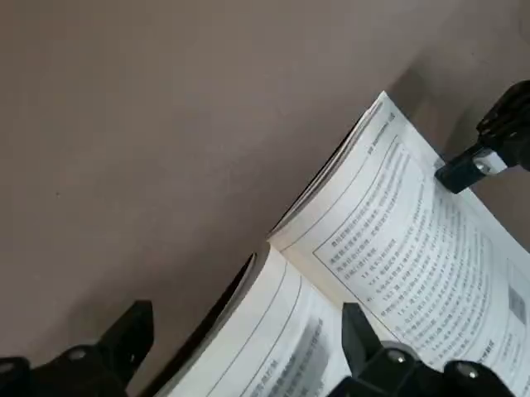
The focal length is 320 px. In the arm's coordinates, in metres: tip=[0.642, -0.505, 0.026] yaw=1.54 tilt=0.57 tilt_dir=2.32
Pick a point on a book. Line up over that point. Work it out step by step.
Book: at (376, 236)
Where the gripper would land: (249, 307)
Error right in the picture ≈ 0.083 m
Error up in the picture ≈ 0.041 m
Picture right, in the arm's axes = (cos(yaw), sin(yaw)) = (cos(1.54), sin(1.54)) = (0.031, 1.000)
Picture up, in the arm's axes = (-sin(yaw), cos(yaw)) = (-1.000, 0.031)
Move = error right * picture right + error up * picture up = 0.083 * (0.031, 1.000) + 0.041 * (-1.000, 0.031) = (-0.038, 0.084) m
Goal = tip + move = (0.642, -0.505) + (-0.038, 0.084) = (0.604, -0.421) m
Length of the move = sqrt((-0.038)^2 + 0.084^2) = 0.092 m
Lined up to begin with (within 0.02 m)? 0.092 >= 0.02, so no
